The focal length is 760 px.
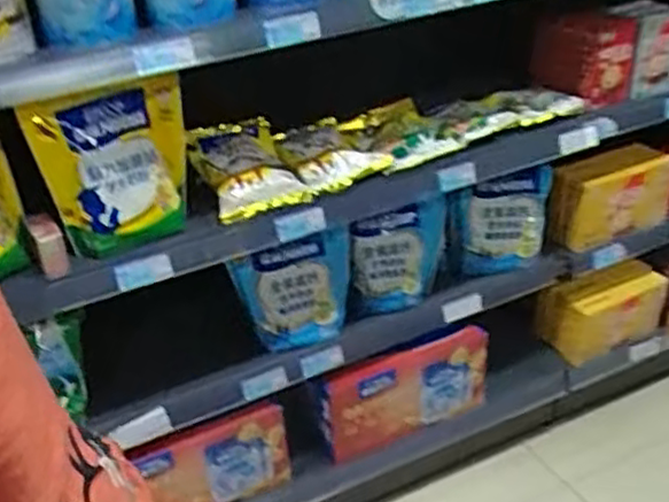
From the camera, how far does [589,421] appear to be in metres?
1.786

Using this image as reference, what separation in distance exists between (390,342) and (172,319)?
1.437ft

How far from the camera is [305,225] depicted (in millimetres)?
1253

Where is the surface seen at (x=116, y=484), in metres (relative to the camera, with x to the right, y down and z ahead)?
(-0.092, 0.098, 0.313)

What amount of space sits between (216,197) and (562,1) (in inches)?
25.26

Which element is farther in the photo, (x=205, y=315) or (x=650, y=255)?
(x=650, y=255)

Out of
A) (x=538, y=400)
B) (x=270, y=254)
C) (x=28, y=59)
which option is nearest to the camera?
(x=28, y=59)

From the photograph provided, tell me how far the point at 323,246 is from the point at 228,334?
0.243 metres

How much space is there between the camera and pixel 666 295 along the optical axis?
5.766 feet

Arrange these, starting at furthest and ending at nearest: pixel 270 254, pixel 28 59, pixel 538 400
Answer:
pixel 538 400 > pixel 270 254 > pixel 28 59

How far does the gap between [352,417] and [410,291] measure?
279 mm

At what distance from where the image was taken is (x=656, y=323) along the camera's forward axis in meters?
1.764

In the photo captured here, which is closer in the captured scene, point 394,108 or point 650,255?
point 394,108

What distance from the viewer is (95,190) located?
1147mm

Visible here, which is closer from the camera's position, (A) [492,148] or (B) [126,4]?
(B) [126,4]

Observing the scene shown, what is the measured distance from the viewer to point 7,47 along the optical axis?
3.549 feet

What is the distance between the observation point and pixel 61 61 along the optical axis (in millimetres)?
1103

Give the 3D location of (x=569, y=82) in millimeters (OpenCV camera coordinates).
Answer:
(455, -326, 1521)

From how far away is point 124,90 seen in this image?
3.763 ft

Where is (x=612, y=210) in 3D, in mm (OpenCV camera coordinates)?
(575, -82, 1619)

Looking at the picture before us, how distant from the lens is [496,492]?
1.644 metres

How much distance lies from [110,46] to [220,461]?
2.524 feet

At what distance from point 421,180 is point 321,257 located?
22.6 cm
